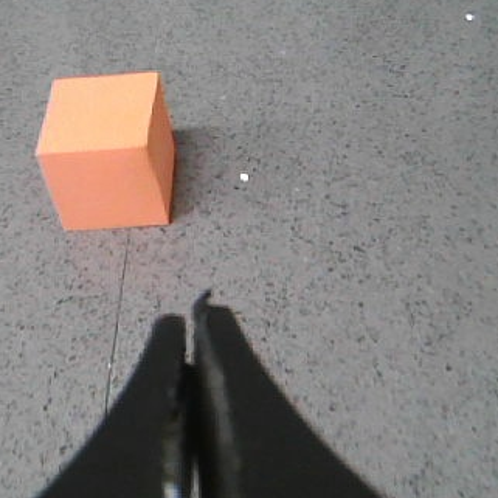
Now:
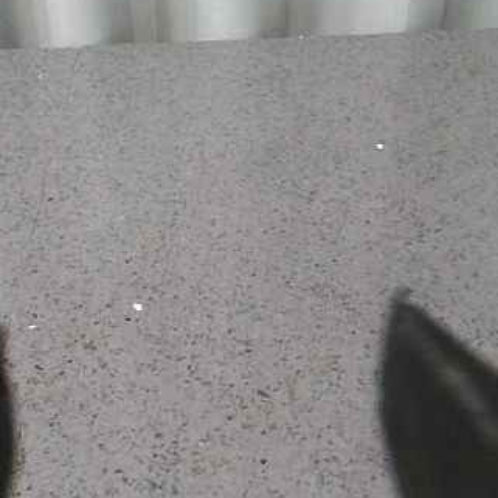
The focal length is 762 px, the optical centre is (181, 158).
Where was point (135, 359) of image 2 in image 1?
[245, 221]
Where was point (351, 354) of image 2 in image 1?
[439, 214]
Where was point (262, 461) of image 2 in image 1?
[360, 304]
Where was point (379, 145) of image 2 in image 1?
[469, 16]
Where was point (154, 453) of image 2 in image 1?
[267, 298]
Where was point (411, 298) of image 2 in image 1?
[497, 163]
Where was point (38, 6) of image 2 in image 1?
out of view
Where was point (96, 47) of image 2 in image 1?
out of view
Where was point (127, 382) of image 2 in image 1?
[240, 241]
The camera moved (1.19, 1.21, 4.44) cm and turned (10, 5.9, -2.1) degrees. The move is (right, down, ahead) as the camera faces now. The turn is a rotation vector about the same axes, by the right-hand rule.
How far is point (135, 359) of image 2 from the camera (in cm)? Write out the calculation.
Match in image 1: (245, 221)
Lens distortion: small
Without the rotation = (245, 221) rotated by (-10, -5.9, 2.1) degrees = (162, 359)
Parallax in x = 162 − 135 = 27 px
Pixels from centre = 162 − 181 = -19 px
Depth = (focal length × move right − pixels from centre × move ahead) / parallax = (762 × 1.19 − (-19) × 4.44) / 27 = (906.78 − (-84.36)) / 27 = 991.14 / 27 = 36.7 cm
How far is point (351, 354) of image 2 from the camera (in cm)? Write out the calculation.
Match in image 1: (439, 214)
Lens distortion: small
Without the rotation = (439, 214) rotated by (-10, -5.9, 2.1) degrees = (356, 355)
Parallax in x = 356 − 351 = 5 px, too small to triangulate
Depth ≈ 36.3 cm
